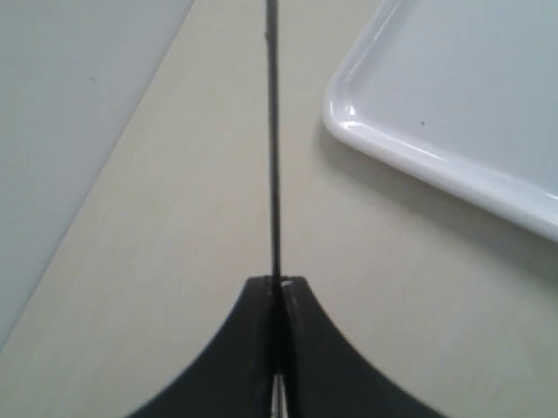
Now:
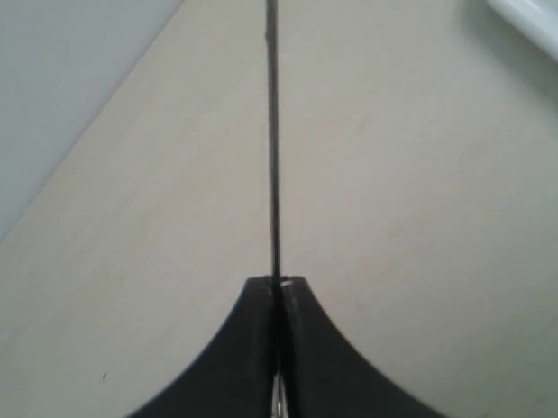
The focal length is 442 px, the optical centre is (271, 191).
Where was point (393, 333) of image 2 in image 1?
out of view
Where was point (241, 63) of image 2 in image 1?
[135, 245]
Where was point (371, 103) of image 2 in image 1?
[258, 256]
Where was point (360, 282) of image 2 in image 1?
out of view
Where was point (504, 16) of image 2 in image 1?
[353, 146]
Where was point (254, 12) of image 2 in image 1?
[144, 193]
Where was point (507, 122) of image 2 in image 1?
[385, 246]
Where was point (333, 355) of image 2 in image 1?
on the gripper
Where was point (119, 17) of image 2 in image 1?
[13, 229]
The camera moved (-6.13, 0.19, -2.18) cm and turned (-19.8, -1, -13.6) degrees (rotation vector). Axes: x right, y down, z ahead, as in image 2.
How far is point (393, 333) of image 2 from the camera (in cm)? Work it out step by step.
In image 1: out of view, so can't triangulate
Estimated depth ≈ 23.1 cm
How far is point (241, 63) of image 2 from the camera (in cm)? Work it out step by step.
In image 1: (135, 245)
Lens distortion: small
With the camera's turn undone = (135, 245) rotated by (19.8, 1, 13.6) degrees = (149, 58)
Parallax in x = 149 − 241 = -92 px
Pixels from centre = 149 − 271 = -122 px
Depth = (focal length × move right − pixels from centre × move ahead) / parallax = (442 × (-6.13) − (-122) × (-2.18)) / (-92) = (-2709.46 − 265.96) / (-92) = -2975.42 / (-92) = 32.3 cm
